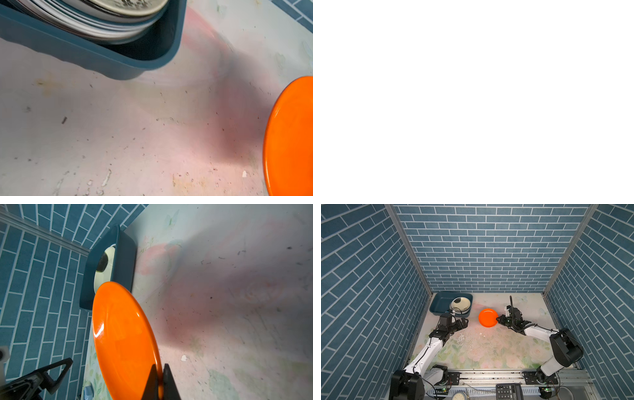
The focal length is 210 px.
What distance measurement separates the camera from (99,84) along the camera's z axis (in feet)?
0.809

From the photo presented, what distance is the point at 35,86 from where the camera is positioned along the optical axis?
0.218m

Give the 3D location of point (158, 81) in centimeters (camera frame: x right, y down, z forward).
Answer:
(0.4, -1.9, 28.4)

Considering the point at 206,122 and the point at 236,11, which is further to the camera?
the point at 236,11

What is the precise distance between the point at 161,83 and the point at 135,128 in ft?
0.235

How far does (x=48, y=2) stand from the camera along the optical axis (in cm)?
20.2

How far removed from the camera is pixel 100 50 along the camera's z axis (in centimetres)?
18.0

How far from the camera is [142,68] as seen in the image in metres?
0.194

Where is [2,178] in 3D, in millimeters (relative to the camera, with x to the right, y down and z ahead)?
(-126, 63, 186)

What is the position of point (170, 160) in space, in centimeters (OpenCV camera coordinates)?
(1.9, 7.4, 25.7)

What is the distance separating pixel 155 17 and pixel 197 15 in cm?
13.9

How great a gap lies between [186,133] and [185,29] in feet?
0.517

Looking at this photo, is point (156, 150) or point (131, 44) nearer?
point (156, 150)

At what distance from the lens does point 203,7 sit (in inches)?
14.75

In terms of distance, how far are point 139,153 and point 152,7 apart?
0.154 m

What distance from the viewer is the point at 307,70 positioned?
20.00 inches

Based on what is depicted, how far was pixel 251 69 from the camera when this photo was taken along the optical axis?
0.390 metres

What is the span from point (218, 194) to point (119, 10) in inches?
9.67

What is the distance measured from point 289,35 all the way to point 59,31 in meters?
0.553

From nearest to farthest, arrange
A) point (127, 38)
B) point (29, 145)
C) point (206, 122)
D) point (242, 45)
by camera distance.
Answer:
1. point (29, 145)
2. point (127, 38)
3. point (206, 122)
4. point (242, 45)

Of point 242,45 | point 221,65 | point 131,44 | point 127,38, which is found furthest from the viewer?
point 242,45

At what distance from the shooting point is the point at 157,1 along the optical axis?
9.93 inches

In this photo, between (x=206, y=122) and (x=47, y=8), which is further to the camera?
(x=206, y=122)
